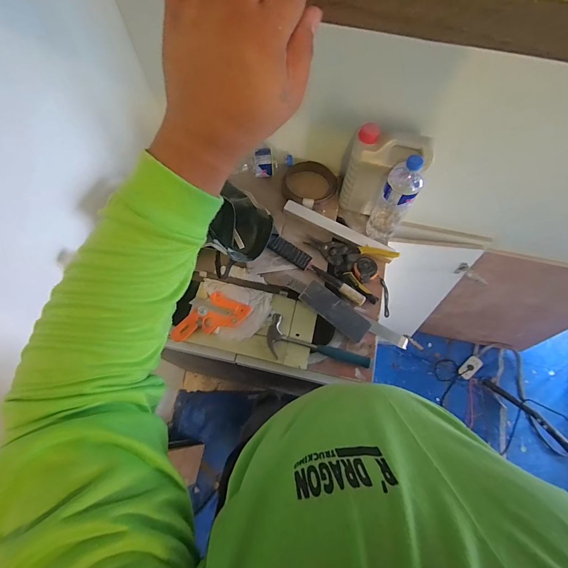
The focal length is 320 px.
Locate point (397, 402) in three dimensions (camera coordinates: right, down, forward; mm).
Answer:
(131, 135, 361)

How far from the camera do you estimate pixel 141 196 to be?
8.53 inches

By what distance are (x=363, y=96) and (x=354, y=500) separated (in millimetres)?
836

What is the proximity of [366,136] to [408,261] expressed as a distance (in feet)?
2.29

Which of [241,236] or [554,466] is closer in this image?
[241,236]

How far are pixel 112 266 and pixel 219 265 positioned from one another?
0.56m

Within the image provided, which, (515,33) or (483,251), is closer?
(515,33)

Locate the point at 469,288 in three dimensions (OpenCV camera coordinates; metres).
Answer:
(0.770, 0.018, 1.302)

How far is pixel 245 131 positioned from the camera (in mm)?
222

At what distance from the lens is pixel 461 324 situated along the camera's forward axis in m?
1.53

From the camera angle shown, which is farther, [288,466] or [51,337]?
[288,466]

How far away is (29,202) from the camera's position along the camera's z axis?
24.31 inches

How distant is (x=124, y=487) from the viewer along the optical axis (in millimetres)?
197

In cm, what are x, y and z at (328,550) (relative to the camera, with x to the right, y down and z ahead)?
(2.5, 14.7, 17.5)

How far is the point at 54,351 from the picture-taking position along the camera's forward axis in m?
0.22

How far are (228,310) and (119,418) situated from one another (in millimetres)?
524

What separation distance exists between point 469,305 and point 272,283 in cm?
104.6

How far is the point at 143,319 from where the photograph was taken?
0.816 ft

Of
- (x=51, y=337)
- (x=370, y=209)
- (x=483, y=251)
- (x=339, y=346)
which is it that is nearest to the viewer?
(x=51, y=337)

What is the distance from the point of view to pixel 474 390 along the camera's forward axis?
1551mm

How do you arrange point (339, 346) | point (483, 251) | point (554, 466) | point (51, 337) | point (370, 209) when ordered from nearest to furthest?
point (51, 337), point (339, 346), point (370, 209), point (483, 251), point (554, 466)

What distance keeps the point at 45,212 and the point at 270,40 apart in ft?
2.17

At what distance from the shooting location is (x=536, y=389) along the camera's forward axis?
5.207 ft
